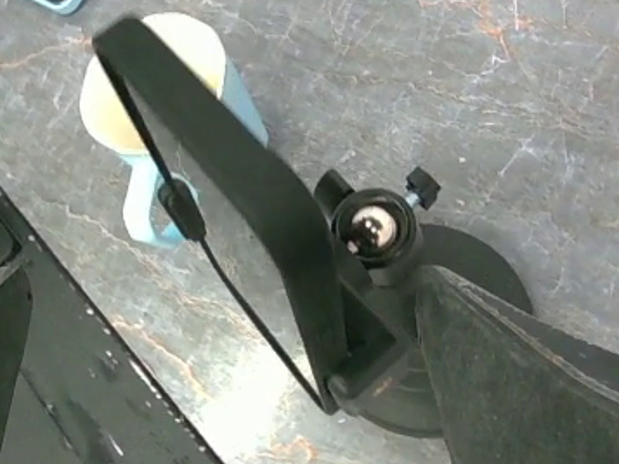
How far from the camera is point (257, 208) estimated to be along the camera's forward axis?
0.121 m

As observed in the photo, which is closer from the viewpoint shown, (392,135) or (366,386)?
(366,386)

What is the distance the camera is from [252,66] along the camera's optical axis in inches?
18.04

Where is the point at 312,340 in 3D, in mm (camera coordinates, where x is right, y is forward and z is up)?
(0, 170, -26)

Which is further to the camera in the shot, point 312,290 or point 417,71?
point 417,71

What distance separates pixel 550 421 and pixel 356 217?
0.131 meters

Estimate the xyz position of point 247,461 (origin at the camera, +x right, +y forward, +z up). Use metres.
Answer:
(-0.035, 0.377, -0.125)

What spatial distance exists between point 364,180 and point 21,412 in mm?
257

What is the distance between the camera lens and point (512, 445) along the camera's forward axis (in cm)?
10.6

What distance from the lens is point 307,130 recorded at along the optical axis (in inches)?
17.03

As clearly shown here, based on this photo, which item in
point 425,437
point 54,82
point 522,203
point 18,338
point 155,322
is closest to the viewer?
point 18,338

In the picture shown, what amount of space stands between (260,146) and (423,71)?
324 millimetres

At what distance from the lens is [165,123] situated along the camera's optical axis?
5.17 inches

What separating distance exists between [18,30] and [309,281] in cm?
48.7

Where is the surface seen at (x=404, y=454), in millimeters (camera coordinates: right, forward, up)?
(48, 361, -113)

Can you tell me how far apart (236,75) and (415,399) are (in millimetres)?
188

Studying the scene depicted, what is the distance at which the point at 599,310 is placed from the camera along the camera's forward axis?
36.2 cm

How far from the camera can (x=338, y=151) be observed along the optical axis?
423 millimetres

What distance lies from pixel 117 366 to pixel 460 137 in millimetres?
248

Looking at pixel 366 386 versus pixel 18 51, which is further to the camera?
pixel 18 51

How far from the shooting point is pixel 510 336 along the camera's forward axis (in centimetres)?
10.7

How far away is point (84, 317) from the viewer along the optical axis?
42.6 cm

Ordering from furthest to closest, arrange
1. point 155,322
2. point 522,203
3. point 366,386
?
1. point 155,322
2. point 522,203
3. point 366,386
